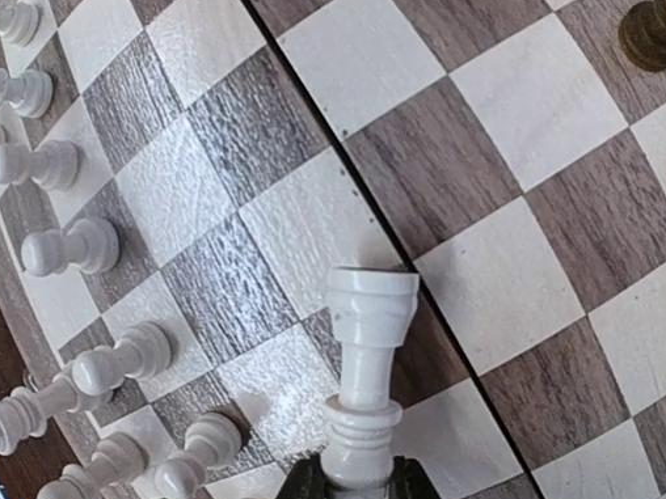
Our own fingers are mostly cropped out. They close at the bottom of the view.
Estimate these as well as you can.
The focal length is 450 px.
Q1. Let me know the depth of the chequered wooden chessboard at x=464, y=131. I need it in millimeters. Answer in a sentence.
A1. Seen from the camera, the chequered wooden chessboard lies at a depth of 91 millimetres.

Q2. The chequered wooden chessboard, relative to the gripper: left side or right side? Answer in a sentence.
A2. Compared with the jaws, the chequered wooden chessboard is off to the right.

